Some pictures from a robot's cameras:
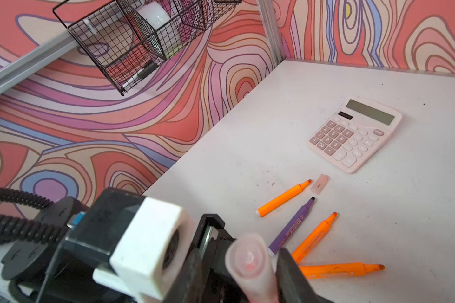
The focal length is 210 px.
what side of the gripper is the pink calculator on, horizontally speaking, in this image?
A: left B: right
B
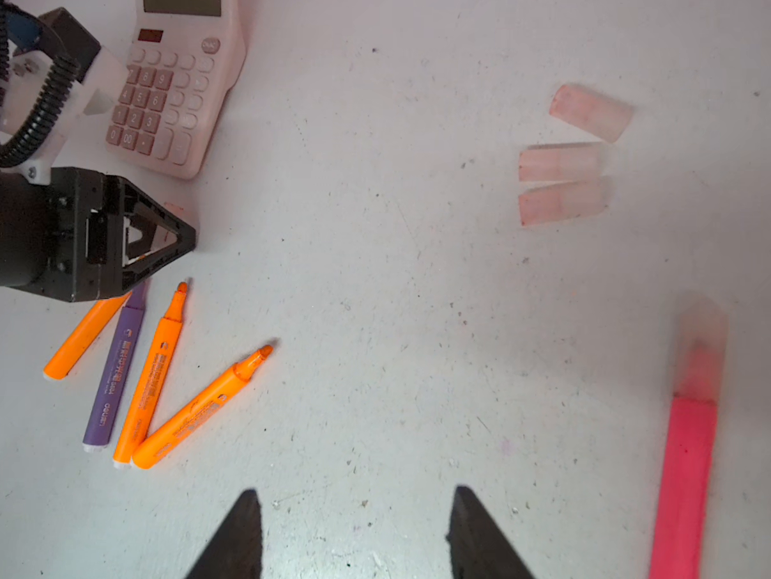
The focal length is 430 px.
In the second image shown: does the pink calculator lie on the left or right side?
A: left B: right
A
